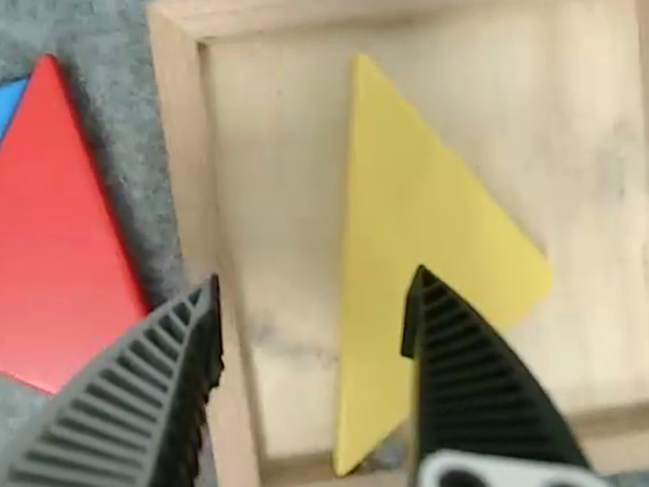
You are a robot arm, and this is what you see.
Operator: In terms of distance to the camera, which is greater: the spot at pixel (x=162, y=433) or the spot at pixel (x=614, y=445)? Return JSON.
Robot: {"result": "spot at pixel (x=614, y=445)"}
Operator: I need to know which is nearer the camera, the red triangle at (x=37, y=258) or the spot at pixel (x=89, y=449). Return JSON.
Robot: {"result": "spot at pixel (x=89, y=449)"}
Operator: Camera-wise, the spot at pixel (x=191, y=341) or the spot at pixel (x=147, y=261), which is closer? Return JSON.
Robot: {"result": "spot at pixel (x=191, y=341)"}
Operator: Let me know the depth of the spot at pixel (x=202, y=165). Use mm. Return JSON.
Robot: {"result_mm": 138}
Operator: How far is the spot at pixel (x=648, y=300) from the red triangle at (x=37, y=258) (mm)? Return JSON.
Robot: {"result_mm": 140}
